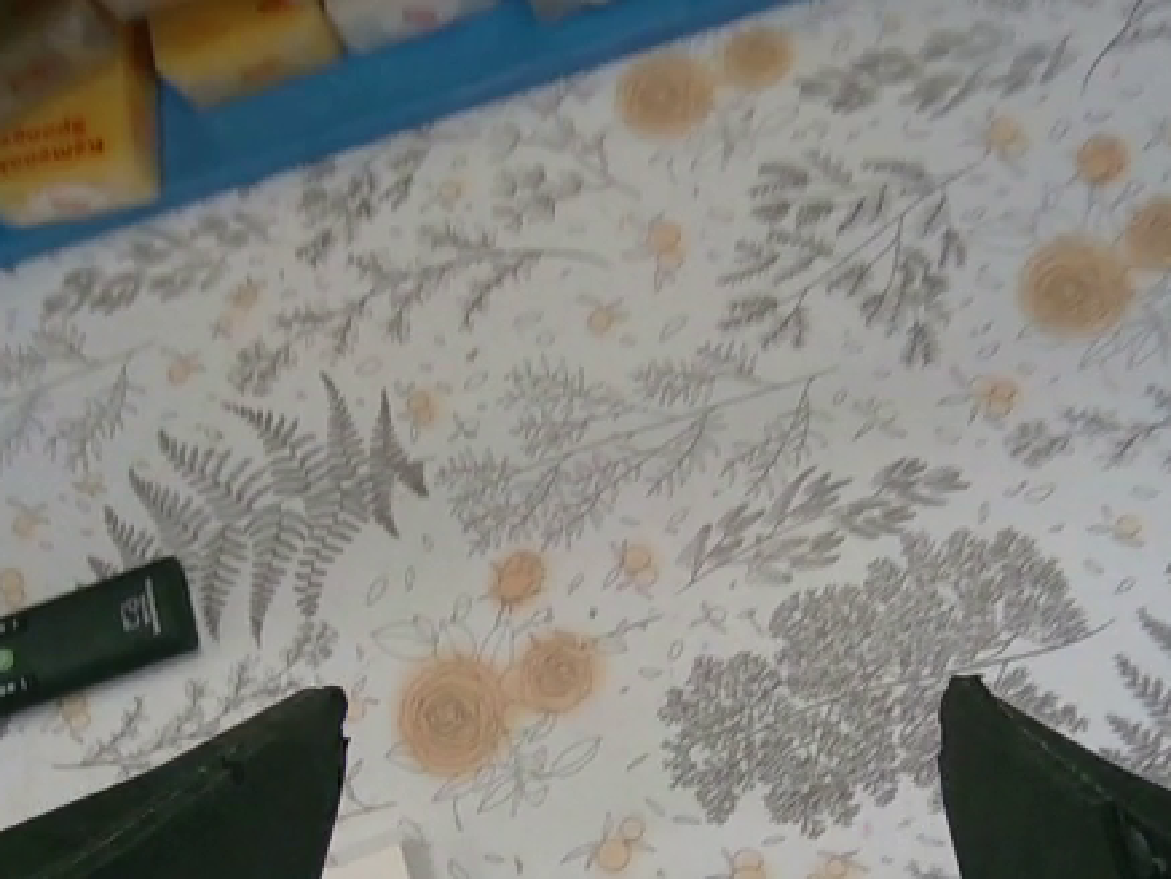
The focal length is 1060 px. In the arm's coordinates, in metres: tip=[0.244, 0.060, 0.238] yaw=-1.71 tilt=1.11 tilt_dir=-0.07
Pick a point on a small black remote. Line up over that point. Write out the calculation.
Small black remote: at (121, 623)
Where the gripper would land: (739, 787)
Gap right in the picture ~ -0.230 m
Gap up in the picture ~ 0.060 m
Picture right, in the arm's axes = (cos(yaw), sin(yaw)) = (cos(-1.71), sin(-1.71)) = (-0.139, -0.990)
Picture up, in the arm's axes = (-sin(yaw), cos(yaw)) = (0.990, -0.139)
Move = gap right * picture right + gap up * picture up = -0.230 * (-0.139, -0.990) + 0.060 * (0.990, -0.139) = (0.091, 0.219) m
Target = tip + move = (0.244, 0.060) + (0.091, 0.219) = (0.335, 0.279) m
Distance to move = sqrt(0.091**2 + 0.219**2) = 0.237 m
Lined up before the move (within 0.02 m)? 0.237 >= 0.02, so no
